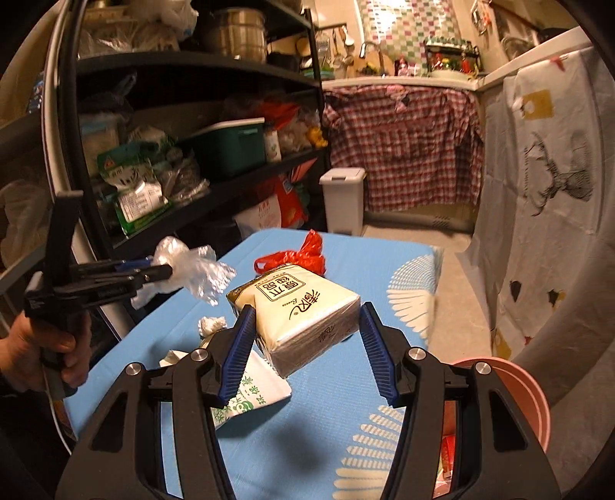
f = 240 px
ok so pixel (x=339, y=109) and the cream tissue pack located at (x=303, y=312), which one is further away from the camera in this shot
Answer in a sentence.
Of pixel (x=339, y=109) and the cream tissue pack located at (x=303, y=312), the more remote from the camera is pixel (x=339, y=109).
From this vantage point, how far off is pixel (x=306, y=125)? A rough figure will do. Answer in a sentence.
Pixel (x=306, y=125) has a depth from the camera of 112 cm.
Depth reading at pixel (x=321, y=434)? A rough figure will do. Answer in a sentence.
In camera coordinates, pixel (x=321, y=434) has a depth of 20 cm.
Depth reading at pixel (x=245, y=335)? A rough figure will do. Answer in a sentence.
From the look of it, pixel (x=245, y=335) is 10 cm from the camera.
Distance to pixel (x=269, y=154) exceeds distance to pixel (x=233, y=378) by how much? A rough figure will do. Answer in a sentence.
The offset in depth of pixel (x=269, y=154) relative to pixel (x=233, y=378) is 70 cm.
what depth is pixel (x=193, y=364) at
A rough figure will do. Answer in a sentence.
Pixel (x=193, y=364) has a depth from the camera of 7 cm.
